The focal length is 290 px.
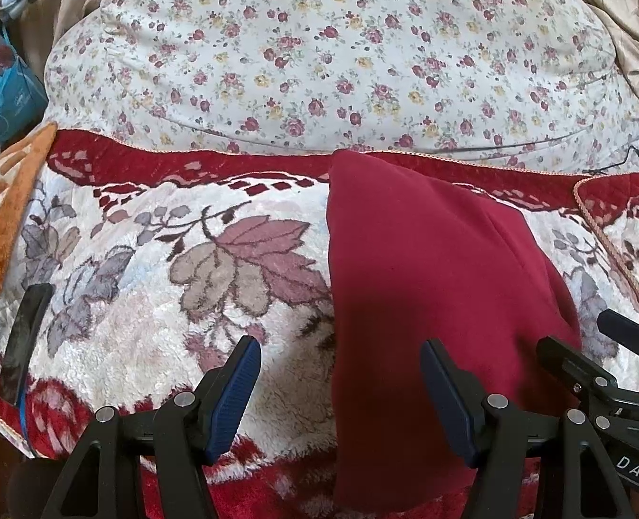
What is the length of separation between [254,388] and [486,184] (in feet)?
1.451

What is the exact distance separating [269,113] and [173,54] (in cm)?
25.6

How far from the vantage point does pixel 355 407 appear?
0.135 meters

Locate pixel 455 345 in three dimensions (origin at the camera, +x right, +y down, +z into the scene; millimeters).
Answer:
(72, 45, 138)

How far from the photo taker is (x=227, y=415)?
0.248 feet

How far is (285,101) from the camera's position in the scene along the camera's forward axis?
1.395ft

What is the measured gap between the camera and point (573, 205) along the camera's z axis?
1.265ft

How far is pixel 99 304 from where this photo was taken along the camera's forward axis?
21.9 centimetres

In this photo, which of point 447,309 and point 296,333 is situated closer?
point 447,309

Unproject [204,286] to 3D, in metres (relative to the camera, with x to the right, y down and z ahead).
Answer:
(-0.099, 0.023, 0.239)

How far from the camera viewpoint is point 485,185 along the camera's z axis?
40.6cm

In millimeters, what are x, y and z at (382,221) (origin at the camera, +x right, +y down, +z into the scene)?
(42, -26, 191)

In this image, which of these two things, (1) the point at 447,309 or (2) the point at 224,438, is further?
(1) the point at 447,309

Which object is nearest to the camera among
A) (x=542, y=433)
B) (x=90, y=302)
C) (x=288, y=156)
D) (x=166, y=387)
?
(x=542, y=433)

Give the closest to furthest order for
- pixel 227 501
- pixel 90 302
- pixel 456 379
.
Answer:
pixel 456 379, pixel 227 501, pixel 90 302

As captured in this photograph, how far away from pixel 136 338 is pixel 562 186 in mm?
692

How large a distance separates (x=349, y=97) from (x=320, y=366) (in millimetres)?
407

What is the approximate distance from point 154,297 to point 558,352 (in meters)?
0.297

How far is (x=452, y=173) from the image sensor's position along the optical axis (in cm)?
42.8

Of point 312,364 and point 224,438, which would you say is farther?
point 312,364

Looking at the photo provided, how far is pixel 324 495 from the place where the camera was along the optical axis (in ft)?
0.465

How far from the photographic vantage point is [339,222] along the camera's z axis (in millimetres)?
203

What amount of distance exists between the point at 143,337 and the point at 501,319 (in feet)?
0.870
